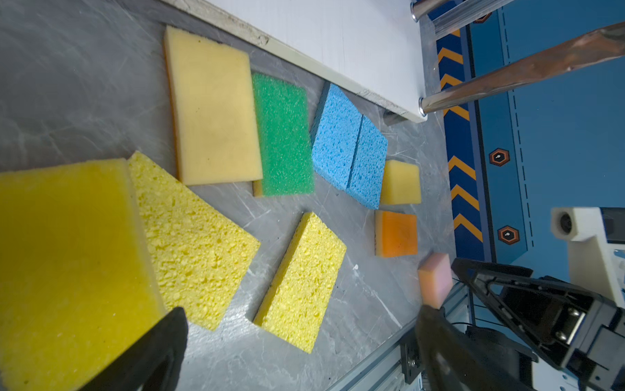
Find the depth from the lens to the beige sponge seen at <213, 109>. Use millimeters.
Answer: 189
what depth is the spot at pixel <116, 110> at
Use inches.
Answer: 6.3
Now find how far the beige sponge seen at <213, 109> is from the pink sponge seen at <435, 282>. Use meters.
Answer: 0.495
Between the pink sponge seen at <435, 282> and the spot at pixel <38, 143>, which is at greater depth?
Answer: pink sponge seen at <435, 282>
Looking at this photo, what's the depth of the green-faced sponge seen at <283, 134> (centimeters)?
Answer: 24.2
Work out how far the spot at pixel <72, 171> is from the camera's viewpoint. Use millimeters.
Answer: 112
